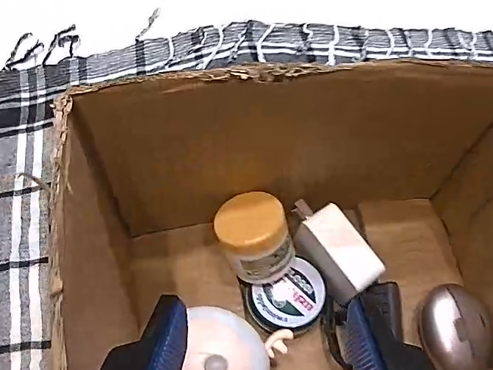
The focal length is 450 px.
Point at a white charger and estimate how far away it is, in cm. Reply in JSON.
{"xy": [339, 247], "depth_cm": 25.5}
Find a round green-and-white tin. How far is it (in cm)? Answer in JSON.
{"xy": [289, 302], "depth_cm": 26.3}
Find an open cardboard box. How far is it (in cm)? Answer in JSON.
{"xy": [294, 121], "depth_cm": 21.2}
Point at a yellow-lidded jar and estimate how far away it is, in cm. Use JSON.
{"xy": [256, 236], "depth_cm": 24.1}
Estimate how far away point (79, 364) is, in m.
0.132
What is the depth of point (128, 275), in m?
0.255
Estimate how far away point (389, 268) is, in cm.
29.2
